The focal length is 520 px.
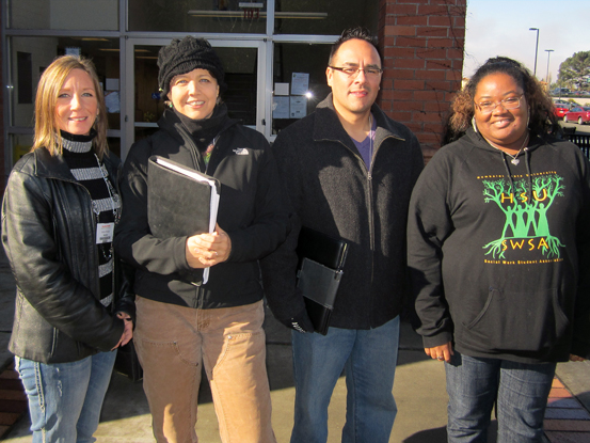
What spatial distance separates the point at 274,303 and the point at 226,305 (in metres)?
0.24

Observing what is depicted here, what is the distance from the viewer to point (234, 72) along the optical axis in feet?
21.1

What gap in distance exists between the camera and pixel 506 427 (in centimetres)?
207

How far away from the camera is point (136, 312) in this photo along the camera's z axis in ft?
7.07

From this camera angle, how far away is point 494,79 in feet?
6.75

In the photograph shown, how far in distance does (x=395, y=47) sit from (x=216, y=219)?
11.2ft

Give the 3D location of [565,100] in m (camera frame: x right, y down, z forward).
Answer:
(34.35, -15.28, 65.44)

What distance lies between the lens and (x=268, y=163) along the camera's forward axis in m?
2.16

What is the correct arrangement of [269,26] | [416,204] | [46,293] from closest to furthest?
[46,293]
[416,204]
[269,26]

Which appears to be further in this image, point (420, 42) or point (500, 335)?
point (420, 42)

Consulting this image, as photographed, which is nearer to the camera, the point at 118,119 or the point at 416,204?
the point at 416,204

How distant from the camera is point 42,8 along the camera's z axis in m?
6.89

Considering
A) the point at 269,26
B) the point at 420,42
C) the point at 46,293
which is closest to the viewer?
the point at 46,293

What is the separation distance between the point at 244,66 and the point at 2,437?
489 cm

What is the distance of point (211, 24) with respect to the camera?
21.5 ft

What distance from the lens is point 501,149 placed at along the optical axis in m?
2.06

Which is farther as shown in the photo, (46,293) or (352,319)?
(352,319)

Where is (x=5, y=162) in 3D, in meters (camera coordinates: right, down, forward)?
(-4.08, -0.83, 7.34)

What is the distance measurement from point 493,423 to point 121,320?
2.20 meters

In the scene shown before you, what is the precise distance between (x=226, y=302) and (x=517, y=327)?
44.0 inches

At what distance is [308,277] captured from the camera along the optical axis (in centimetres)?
224

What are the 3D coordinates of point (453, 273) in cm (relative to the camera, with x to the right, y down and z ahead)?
(63, 21, 204)

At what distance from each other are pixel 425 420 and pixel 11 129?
6.82 metres
